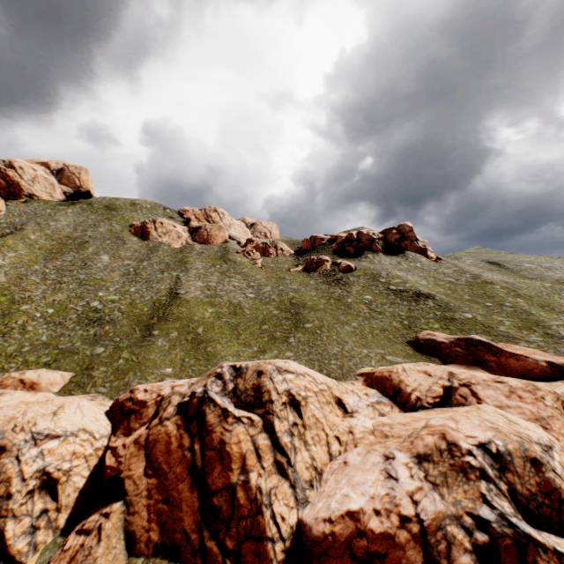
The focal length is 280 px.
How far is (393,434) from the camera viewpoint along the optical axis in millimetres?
20484

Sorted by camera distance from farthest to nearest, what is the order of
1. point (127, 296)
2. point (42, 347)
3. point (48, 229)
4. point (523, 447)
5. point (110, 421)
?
point (48, 229) → point (127, 296) → point (42, 347) → point (110, 421) → point (523, 447)

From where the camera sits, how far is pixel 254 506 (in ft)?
52.1

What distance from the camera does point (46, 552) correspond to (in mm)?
16141

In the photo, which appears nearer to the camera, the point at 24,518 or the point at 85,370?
the point at 24,518

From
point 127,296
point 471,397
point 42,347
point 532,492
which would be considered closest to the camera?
point 532,492

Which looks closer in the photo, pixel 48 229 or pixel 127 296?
pixel 127 296

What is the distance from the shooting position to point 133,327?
3925 centimetres

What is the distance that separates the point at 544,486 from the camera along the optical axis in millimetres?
14812

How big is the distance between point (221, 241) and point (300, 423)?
60.9 metres

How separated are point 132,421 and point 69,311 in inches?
1201

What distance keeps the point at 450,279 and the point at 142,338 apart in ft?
178

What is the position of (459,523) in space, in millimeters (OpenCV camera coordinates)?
(8491, 11525, 13484)

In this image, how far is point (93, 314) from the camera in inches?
1665

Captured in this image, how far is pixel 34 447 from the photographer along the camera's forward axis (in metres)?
17.6

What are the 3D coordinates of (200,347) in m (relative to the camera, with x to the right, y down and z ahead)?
(-10.18, 8.20, 35.22)

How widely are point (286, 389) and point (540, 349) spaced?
31.9m

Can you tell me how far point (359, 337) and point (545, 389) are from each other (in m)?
18.0

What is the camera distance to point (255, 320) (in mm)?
42750

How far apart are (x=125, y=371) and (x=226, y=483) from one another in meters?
20.1

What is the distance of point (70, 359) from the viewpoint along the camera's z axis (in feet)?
109

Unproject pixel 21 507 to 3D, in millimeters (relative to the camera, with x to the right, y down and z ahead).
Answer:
(-14775, 12775, 16000)

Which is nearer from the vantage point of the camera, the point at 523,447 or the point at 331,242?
the point at 523,447
